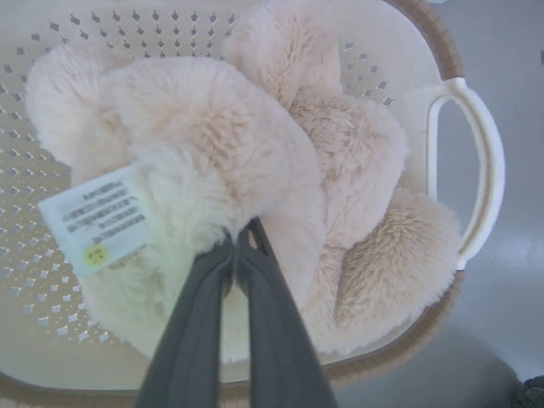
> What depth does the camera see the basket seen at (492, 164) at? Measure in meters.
Around 0.171 m
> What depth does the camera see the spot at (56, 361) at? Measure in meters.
Around 0.142 m
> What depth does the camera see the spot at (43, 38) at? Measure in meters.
Around 0.152 m
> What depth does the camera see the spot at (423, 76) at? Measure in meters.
Around 0.193 m
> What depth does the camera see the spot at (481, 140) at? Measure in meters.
Around 0.174 m
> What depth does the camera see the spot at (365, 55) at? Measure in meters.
Around 0.206 m
